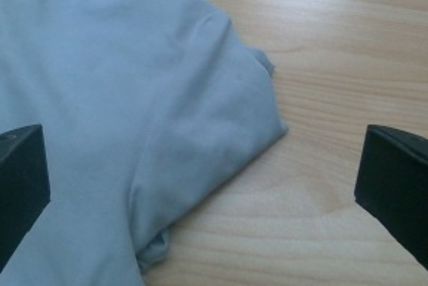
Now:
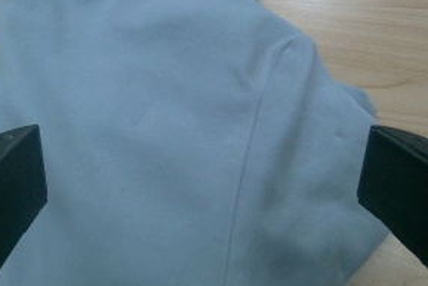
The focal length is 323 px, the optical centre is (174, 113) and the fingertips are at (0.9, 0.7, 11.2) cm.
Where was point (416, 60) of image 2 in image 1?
[310, 33]
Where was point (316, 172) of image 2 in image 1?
[218, 101]
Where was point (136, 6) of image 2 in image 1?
out of view
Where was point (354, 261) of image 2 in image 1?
[238, 157]
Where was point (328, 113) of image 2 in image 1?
[233, 65]
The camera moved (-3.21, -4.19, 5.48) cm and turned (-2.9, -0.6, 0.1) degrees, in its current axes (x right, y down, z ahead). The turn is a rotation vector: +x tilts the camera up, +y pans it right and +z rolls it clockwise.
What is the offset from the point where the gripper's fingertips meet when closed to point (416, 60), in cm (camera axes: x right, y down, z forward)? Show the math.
Match in image 1: (310, 33)
Lens distortion: small
Without the rotation = (310, 33) rotated by (2.9, 0.6, -0.1) degrees = (316, 15)
Shift in x = 316 - 416 = -100 px
Pixels from centre = 316 - 174 = 142 px
Depth = (focal length · move right - pixels from centre · move ahead) / shift = (323 · (-3.21) - 142 · 5.48) / (-100) = (-1036.83 - 778.16) / (-100) = -1814.99 / (-100) = 18.1 cm
Right of the camera ≈ 13.7 cm
Down from the camera ≈ -3.1 cm
Offset = (right, down, depth) - fingertips = (13.7, -3.1, 18.1) - (0.9, 0.7, 11.2) = (12.8, -3.8, 6.9) cm
If I closed now, would that point be between the fingertips? no
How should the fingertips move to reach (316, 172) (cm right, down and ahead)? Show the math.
Match in image 1: (218, 101)
Lens distortion: small
Without the rotation = (218, 101) rotated by (2.9, 0.6, -0.1) degrees = (222, 84)
Shift in x = 222 - 316 = -94 px
Pixels from centre = 222 - 174 = 48 px
Depth = (focal length · move right - pixels from centre · move ahead) / shift = (323 · (-3.21) - 48 · 5.48) / (-94) = (-1036.83 - 263.04) / (-94) = -1299.87 / (-94) = 13.8 cm
Right of the camera = (x - centre x) · depth / focal length = (316 - 174) · 13.8 / 323 = 6.1 cm
Down from the camera = (y - centre y) · depth / focal length = (172 - 113) · 13.8 / 323 = 2.5 cm
Offset = (right, down, depth) - fingertips = (6.1, 2.5, 13.8) - (0.9, 0.7, 11.2) = (5.2, 1.8, 2.6) cm
If I closed now, would that point be between the fingertips? no
